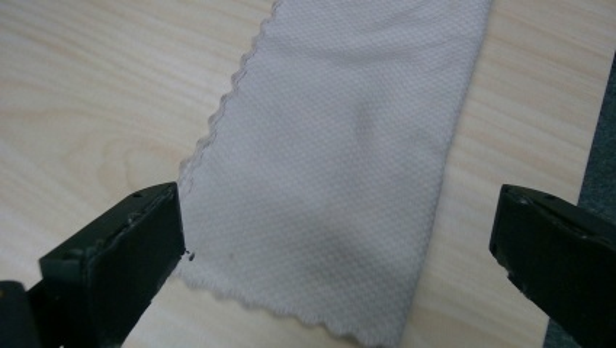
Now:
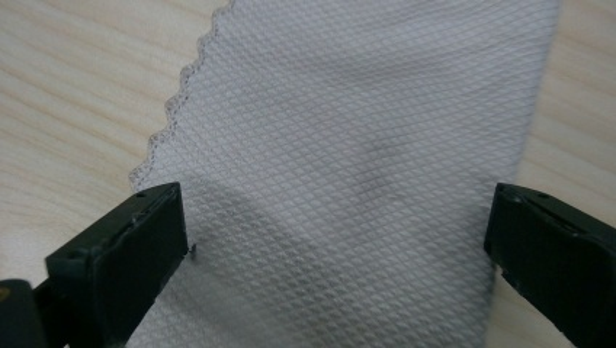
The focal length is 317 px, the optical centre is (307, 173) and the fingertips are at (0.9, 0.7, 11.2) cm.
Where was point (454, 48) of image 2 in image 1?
[419, 44]
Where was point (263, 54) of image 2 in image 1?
[294, 47]
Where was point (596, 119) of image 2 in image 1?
[514, 90]
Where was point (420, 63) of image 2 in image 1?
[396, 53]
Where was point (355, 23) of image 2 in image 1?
[354, 29]
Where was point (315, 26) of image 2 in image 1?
[328, 30]
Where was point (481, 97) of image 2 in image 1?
[435, 74]
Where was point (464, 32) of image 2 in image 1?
[425, 34]
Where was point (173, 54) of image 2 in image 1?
[236, 47]
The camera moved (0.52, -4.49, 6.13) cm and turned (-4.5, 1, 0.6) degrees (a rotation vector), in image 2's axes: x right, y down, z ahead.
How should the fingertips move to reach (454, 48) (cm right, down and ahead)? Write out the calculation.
Same point in image 1: (419, 44)
Lens distortion: small
Without the rotation = (419, 44) rotated by (4.5, -1, -0.6) degrees = (415, 14)
Disparity in x = 415 − 454 = -39 px
Pixels from centre = 415 − 307 = 108 px
Depth = (focal length × move right − pixels from centre × move ahead) / disparity = (317 × 0.52 − 108 × 6.13) / (-39) = (164.84 − 662.04) / (-39) = -497.2 / (-39) = 12.7 cm
Right of the camera = (x − centre x) × depth / focal length = (454 − 307) × 12.7 / 317 = 5.9 cm
Down from the camera = (y − centre y) × depth / focal length = (48 − 173) × 12.7 / 317 = -5.0 cm
From the fingertips = (right, down, depth) − fingertips = (5.9, -5.0, 12.7) − (0.9, 0.7, 11.2) = (5.0, -5.7, 1.5) cm
Between the fingers? no
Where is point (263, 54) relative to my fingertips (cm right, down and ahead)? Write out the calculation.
Same point in image 1: (294, 47)
Lens distortion: small
Without the rotation = (294, 47) rotated by (4.5, -1, -0.6) degrees = (286, 17)
Disparity in y = 17 − 54 = -37 px
Pixels from centre = 17 − 173 = -156 px
Depth = (focal length × move down − pixels from centre × move ahead) / disparity = (317 × (-4.49) − (-156) × 6.13) / (-37) = (-1423.33 − (-956.28)) / (-37) = -467.05 / (-37) = 12.6 cm
Right of the camera = (x − centre x) × depth / focal length = (263 − 307) × 12.6 / 317 = -1.7 cm
Down from the camera = (y − centre y) × depth / focal length = (54 − 173) × 12.6 / 317 = -4.7 cm
From the fingertips = (right, down, depth) − fingertips = (-1.7, -4.7, 12.6) − (0.9, 0.7, 11.2) = (-2.6, -5.4, 1.4) cm
Between the fingers? no
